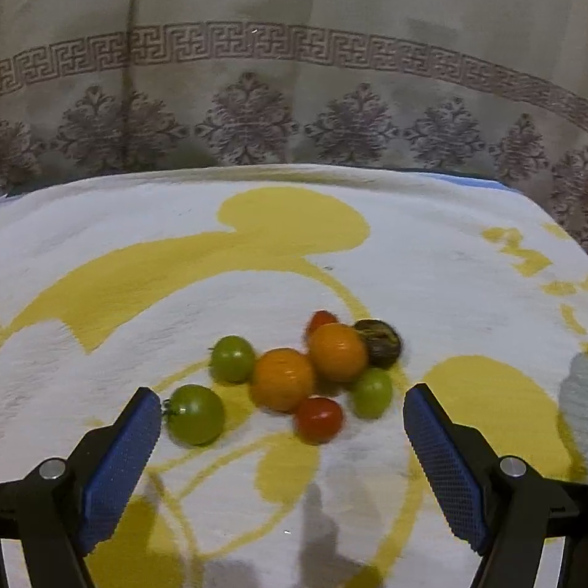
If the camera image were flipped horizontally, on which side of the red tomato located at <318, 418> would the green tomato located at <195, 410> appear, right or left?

right

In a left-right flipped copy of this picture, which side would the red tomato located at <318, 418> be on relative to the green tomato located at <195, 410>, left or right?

left

